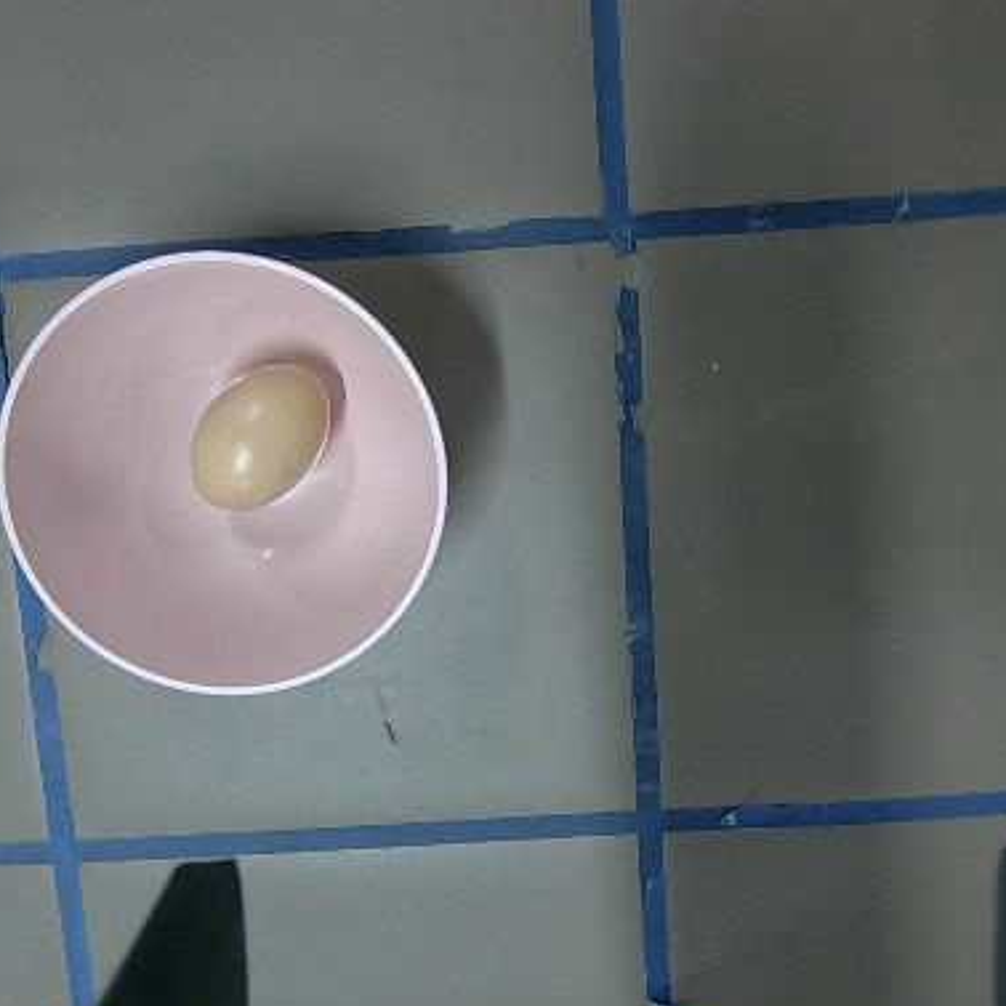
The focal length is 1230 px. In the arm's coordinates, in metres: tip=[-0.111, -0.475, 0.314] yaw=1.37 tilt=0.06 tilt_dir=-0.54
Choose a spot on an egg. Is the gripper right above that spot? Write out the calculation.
Egg: pixel (262, 429)
Spot straight below the gripper: (566, 460)
Error right in the picture ≈ -0.107 m
Error up in the picture ≈ 0.018 m
Picture right, in the arm's axes = (cos(yaw), sin(yaw)) = (cos(1.37), sin(1.37)) = (0.199, 0.980)
Picture up, in the arm's axes = (-sin(yaw), cos(yaw)) = (-0.980, 0.199)
Move = error right * picture right + error up * picture up = -0.107 * (0.199, 0.980) + 0.018 * (-0.980, 0.199) = (-0.039, -0.101) m
Target = tip + move = (-0.111, -0.475) + (-0.039, -0.101) = (-0.150, -0.576) m
Length of the move = sqrt((-0.039)^2 + (-0.101)^2) = 0.108 m
Lined up (within 0.02 m)? 0.108 >= 0.02, so no
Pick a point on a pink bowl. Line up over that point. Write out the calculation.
Pink bowl: pixel (203, 600)
Spot straight below the gripper: (566, 460)
Error right in the picture ≈ -0.133 m
Error up in the picture ≈ -0.047 m
Picture right, in the arm's axes = (cos(yaw), sin(yaw)) = (cos(1.37), sin(1.37)) = (0.199, 0.980)
Picture up, in the arm's axes = (-sin(yaw), cos(yaw)) = (-0.980, 0.199)
Move = error right * picture right + error up * picture up = -0.133 * (0.199, 0.980) + (-0.047) * (-0.980, 0.199) = (0.020, -0.140) m
Target = tip + move = (-0.111, -0.475) + (0.020, -0.140) = (-0.091, -0.615) m
Length of the move = sqrt(0.020^2 + (-0.140)^2) = 0.141 m
Lined up already (within 0.02 m)? 0.141 >= 0.02, so no
